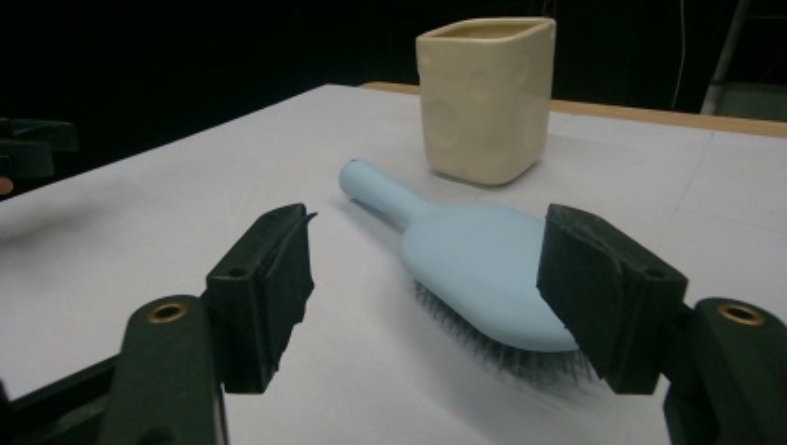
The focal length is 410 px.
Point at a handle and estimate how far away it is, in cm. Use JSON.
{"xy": [368, 184], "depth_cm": 28.1}
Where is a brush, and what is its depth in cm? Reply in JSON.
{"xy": [470, 243], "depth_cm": 18.5}
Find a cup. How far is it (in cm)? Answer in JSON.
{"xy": [485, 56], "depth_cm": 25.3}
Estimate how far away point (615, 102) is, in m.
1.522
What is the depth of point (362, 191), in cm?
28.7
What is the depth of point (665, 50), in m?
1.331
